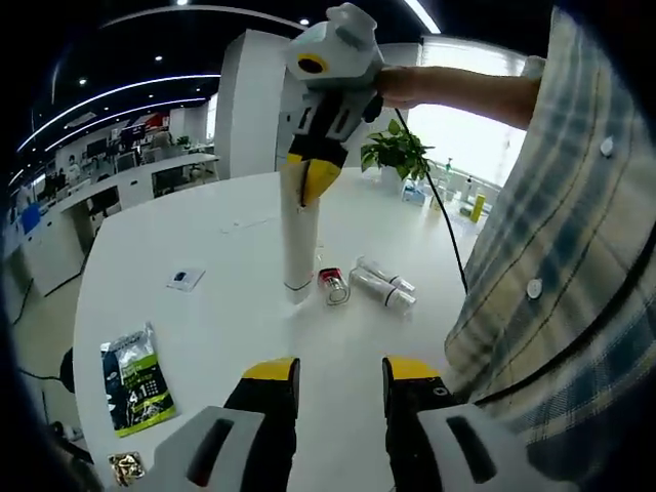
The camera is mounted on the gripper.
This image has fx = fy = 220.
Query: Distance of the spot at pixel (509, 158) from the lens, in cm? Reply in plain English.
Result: Around 148.2 centimeters.
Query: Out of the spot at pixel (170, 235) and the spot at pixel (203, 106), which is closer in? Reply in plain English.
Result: I'd say the spot at pixel (170, 235).
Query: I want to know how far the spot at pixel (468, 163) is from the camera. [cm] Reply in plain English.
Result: 179.4 centimeters or so.
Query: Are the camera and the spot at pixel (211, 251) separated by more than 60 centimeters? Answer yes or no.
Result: no
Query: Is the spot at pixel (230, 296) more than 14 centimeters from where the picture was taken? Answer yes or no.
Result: yes
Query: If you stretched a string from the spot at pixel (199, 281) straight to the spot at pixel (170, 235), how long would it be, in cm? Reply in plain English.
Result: Looks like 25.2 centimeters.
